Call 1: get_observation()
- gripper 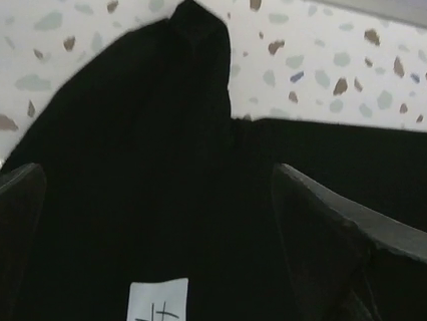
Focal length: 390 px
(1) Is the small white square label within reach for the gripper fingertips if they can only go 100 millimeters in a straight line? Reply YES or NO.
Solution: NO
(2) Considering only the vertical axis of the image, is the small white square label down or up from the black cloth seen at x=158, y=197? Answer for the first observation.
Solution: Down
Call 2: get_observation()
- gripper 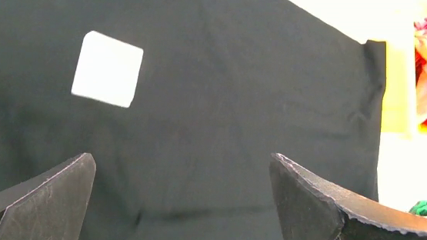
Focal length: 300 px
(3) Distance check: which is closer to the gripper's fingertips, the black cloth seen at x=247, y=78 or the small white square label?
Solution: The small white square label
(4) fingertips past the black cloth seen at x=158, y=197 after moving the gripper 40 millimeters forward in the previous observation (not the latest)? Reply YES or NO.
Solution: NO
